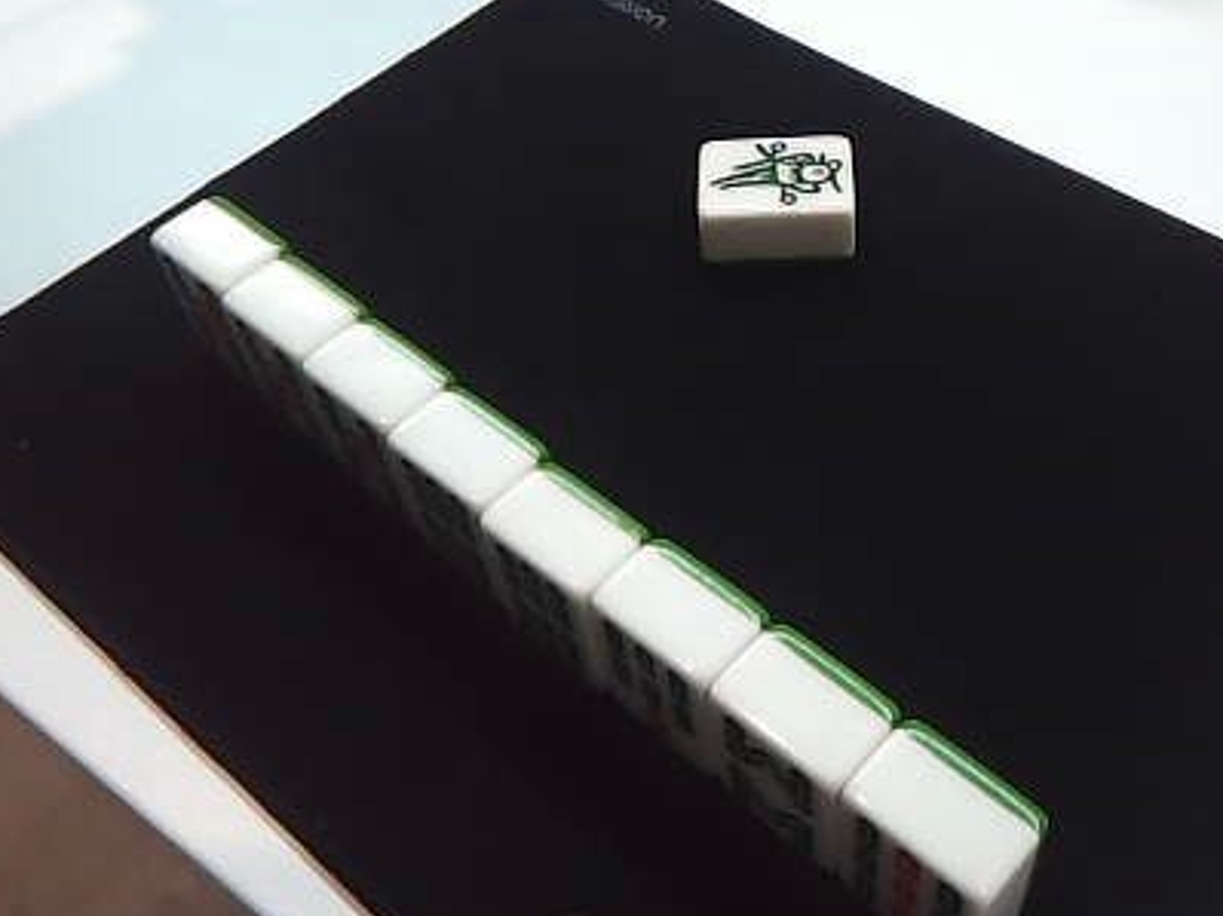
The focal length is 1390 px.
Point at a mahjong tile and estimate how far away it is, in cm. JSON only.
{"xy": [780, 194], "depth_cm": 38.9}
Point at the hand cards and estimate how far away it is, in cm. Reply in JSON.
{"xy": [571, 571], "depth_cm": 28.8}
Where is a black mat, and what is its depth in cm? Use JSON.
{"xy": [1212, 525], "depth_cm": 34.0}
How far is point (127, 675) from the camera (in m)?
0.332
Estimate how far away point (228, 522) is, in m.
0.354
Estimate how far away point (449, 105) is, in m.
0.456
